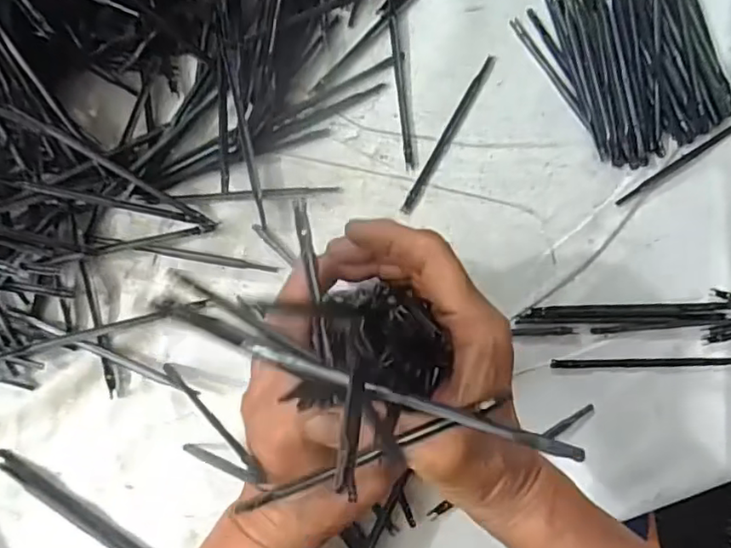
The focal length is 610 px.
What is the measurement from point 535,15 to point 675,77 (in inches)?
4.41

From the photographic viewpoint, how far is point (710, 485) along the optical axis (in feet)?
1.33

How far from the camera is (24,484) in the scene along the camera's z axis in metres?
0.39

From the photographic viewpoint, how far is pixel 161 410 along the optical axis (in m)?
0.41

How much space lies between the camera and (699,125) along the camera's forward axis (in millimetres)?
425

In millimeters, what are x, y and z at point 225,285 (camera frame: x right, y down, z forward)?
(-94, 8, 420)

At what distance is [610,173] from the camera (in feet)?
1.43

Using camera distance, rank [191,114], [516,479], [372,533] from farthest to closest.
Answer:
[191,114], [372,533], [516,479]

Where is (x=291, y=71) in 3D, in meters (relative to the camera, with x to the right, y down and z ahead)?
(-0.052, -0.143, 0.432)

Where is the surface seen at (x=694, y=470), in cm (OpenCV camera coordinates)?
(23.0, 13.7, 40.8)

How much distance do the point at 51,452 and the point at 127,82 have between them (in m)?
0.25

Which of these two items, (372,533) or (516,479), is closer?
(516,479)

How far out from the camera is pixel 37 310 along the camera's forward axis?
1.341 ft

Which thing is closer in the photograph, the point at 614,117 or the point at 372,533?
the point at 372,533

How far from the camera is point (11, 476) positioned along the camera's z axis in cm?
39.3

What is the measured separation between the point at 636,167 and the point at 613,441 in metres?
0.20

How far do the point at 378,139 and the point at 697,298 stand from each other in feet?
0.85

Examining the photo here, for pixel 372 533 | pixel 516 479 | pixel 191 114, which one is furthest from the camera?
pixel 191 114

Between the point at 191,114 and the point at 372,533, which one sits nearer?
the point at 372,533

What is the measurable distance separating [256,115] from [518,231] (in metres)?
0.20

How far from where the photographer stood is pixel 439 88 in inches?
17.26

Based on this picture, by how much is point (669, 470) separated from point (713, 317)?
11.4cm

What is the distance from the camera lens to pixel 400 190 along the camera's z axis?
1.408 feet
